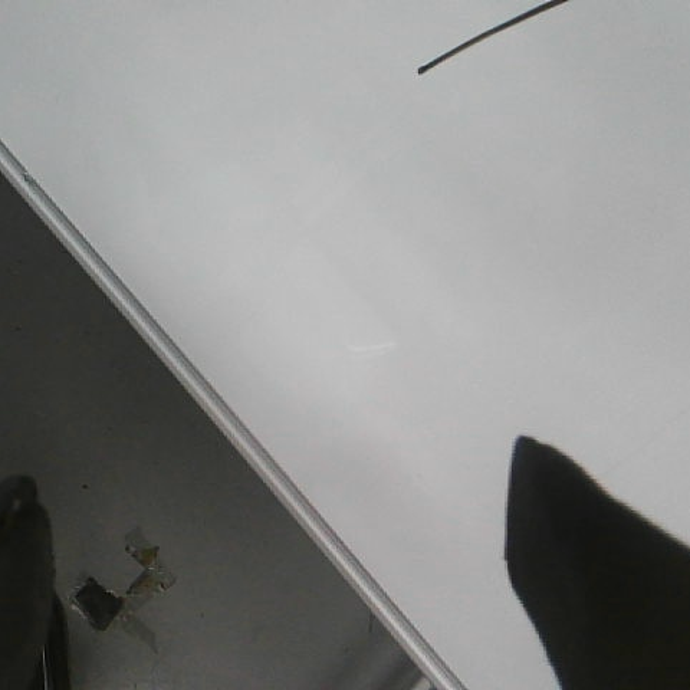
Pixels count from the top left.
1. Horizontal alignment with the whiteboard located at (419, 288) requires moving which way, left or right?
Confirmed: right.
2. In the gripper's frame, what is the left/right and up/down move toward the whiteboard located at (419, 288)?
The gripper should go 7.2 cm to the right and 3.2 cm down.
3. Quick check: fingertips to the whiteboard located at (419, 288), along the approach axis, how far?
Still 23.3 cm.
